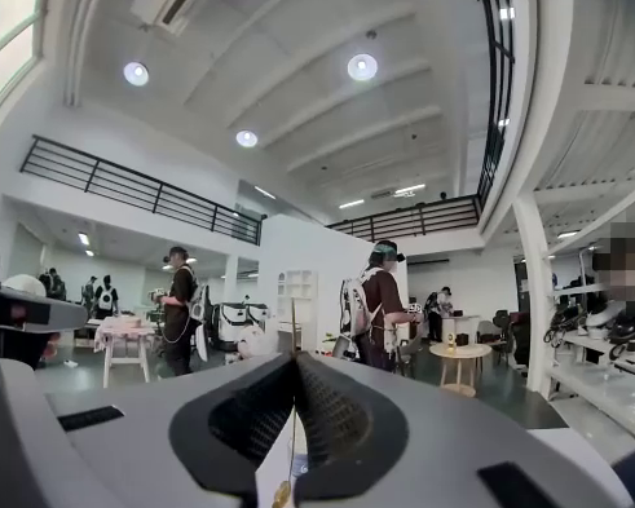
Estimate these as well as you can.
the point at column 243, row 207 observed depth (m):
8.11
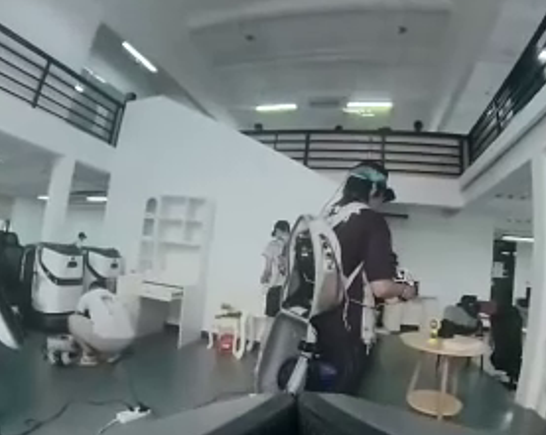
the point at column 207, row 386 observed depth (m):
2.70
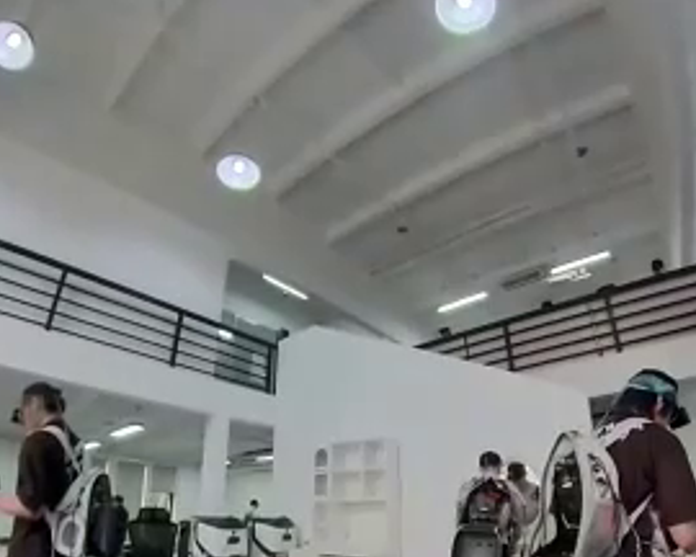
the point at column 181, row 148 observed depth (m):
6.99
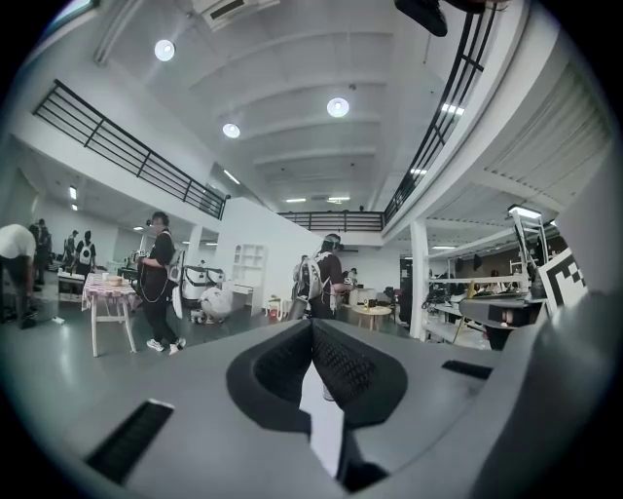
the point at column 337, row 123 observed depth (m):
5.18
